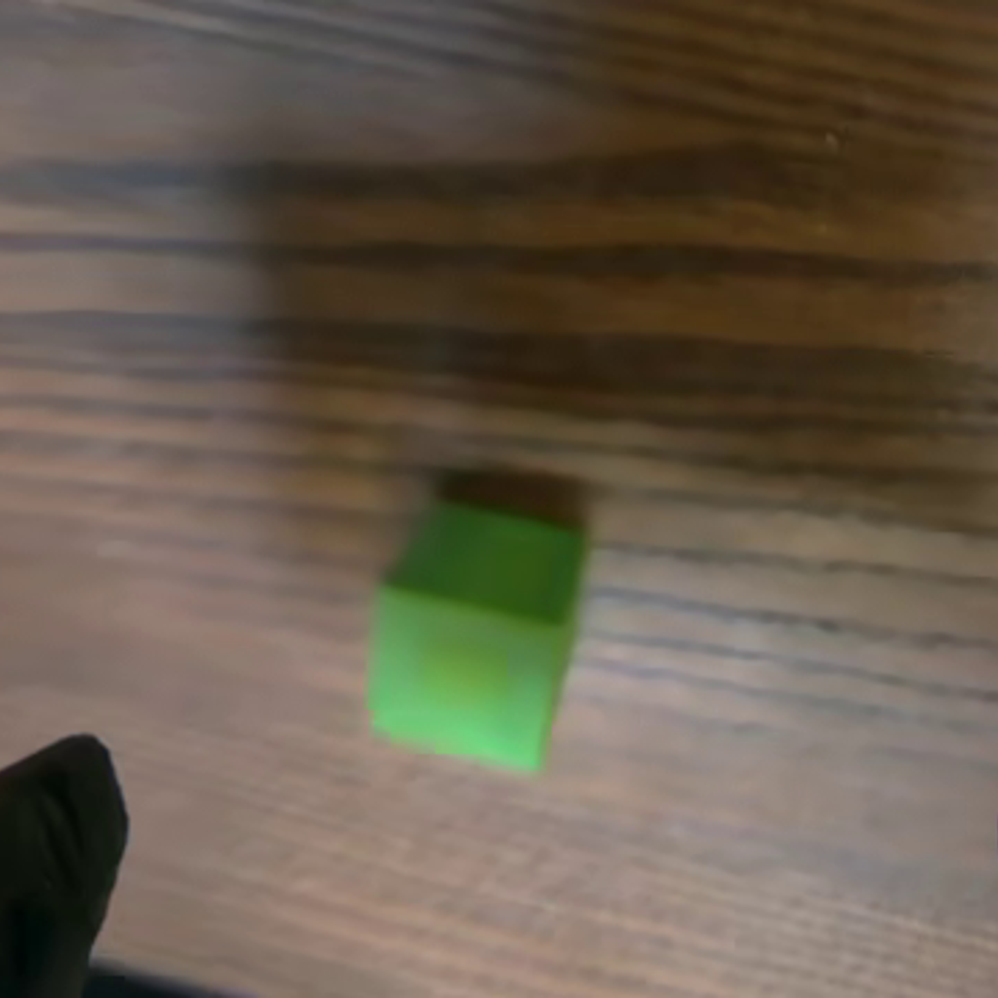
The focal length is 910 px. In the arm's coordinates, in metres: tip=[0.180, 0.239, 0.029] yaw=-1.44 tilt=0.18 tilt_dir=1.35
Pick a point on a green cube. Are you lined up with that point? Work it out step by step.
Green cube: at (478, 597)
Spot straight below the gripper: (622, 582)
Error right in the image ≈ -0.016 m
Error up in the image ≈ 0.009 m
Image right, in the arm's axes = (cos(yaw), sin(yaw)) = (cos(-1.44), sin(-1.44)) = (0.130, -0.991)
Image up, in the arm's axes = (-sin(yaw), cos(yaw)) = (0.991, 0.130)
Move = error right × image right + error up × image up = -0.016 × (0.130, -0.991) + 0.009 × (0.991, 0.130) = (0.007, 0.017) m
Target = tip + move = (0.180, 0.239) + (0.007, 0.017) = (0.187, 0.256) m
Distance to move = √(0.007² + 0.017²) = 0.018 m
Lined up (within 0.02 m)? 0.018 < 0.02, so yes
